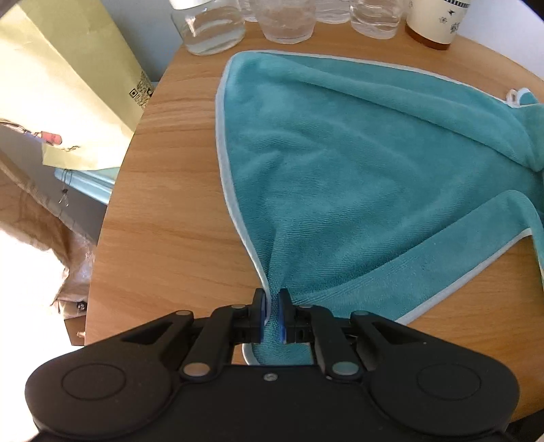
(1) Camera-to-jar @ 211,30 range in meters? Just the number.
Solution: 0.210
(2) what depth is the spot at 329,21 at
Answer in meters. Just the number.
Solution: 0.226
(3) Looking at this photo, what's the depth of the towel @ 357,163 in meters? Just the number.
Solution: 0.157
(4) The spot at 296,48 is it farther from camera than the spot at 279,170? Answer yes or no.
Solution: Yes
